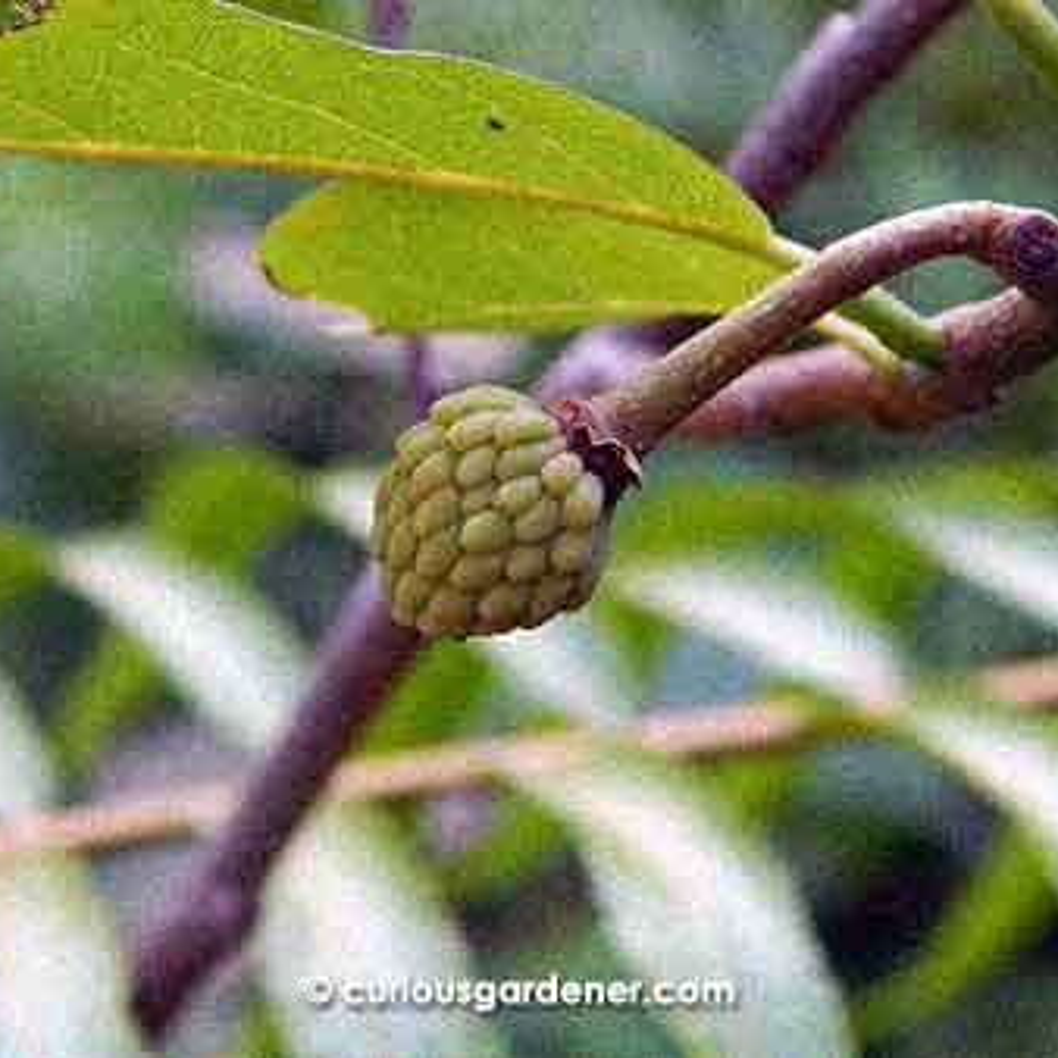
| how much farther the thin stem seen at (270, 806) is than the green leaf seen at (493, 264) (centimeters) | 7.1 |
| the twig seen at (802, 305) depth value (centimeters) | 29.6 |
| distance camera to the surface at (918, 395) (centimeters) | 32.7 |
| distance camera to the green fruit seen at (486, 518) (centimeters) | 31.4 |
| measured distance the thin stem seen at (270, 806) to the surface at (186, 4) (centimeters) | 13.2 |
